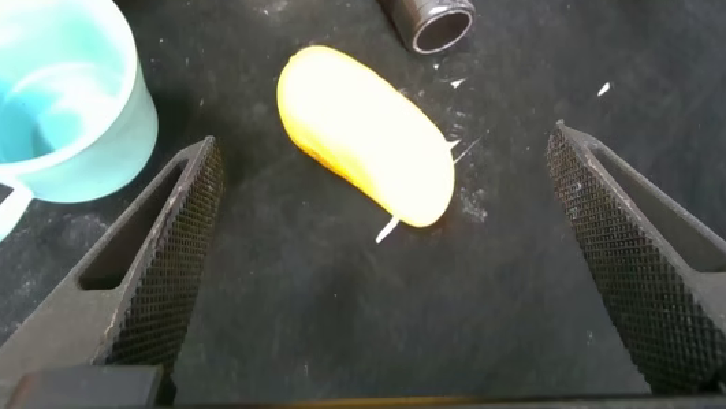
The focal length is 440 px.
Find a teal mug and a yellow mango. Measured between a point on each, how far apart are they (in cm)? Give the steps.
Teal mug: pixel (38, 112), depth ≈ 23.1 cm
Yellow mango: pixel (354, 123), depth ≈ 23.2 cm
Offset in the image plane ≈ 16.7 cm
Depth offset = 23.2 - 23.1 = 0.1 cm
Total distance = sqrt(offset in the image plane^2 + depth offset^2) = sqrt(16.7^2 + 0.1^2) = 16.7 cm
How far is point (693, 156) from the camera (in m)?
0.348
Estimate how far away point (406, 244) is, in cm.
26.8
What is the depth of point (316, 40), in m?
0.289
